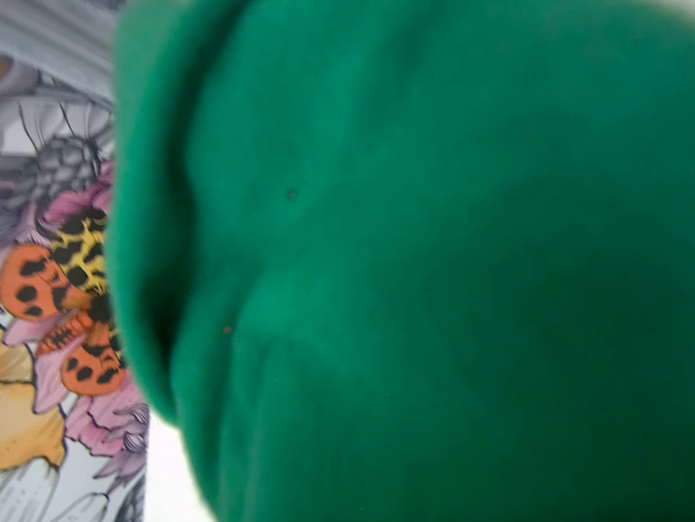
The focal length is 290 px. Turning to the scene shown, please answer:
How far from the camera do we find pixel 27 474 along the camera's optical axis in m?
0.23

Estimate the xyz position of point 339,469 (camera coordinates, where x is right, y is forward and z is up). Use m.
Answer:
(-0.002, 0.067, -0.043)

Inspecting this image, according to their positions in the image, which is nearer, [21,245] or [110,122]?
[21,245]

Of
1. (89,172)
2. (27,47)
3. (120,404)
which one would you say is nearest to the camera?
(27,47)

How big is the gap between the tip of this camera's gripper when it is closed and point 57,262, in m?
0.28

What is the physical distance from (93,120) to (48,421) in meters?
0.23

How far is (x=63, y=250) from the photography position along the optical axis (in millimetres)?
241

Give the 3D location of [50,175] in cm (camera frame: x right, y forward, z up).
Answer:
(-23.0, 23.1, 6.2)

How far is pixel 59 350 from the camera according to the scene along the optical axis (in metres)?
0.24

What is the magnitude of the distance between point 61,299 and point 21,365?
0.05 m

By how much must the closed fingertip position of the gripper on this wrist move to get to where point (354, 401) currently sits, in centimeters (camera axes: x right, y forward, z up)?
(0.1, 1.4, 0.0)

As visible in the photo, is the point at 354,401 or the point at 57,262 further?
the point at 57,262

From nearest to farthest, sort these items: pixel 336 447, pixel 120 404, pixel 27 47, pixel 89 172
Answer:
1. pixel 336 447
2. pixel 27 47
3. pixel 89 172
4. pixel 120 404

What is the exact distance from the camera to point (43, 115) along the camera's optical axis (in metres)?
0.23

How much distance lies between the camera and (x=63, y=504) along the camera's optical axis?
9.98 inches

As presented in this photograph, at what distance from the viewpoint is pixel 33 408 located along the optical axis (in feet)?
0.76

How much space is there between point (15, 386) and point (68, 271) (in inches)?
3.21

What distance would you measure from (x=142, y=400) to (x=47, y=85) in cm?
27.0

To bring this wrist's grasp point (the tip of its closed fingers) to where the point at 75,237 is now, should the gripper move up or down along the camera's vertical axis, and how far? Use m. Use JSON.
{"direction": "up", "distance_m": 0.066}

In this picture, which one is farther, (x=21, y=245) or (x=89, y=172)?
(x=89, y=172)

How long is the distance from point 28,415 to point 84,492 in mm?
89

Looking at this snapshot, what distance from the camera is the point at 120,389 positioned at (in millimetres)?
285

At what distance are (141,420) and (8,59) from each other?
300mm

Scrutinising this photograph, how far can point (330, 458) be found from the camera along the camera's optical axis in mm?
105

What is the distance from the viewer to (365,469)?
2.87 inches

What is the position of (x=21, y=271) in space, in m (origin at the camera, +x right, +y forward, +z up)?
(-0.238, 0.220, -0.007)
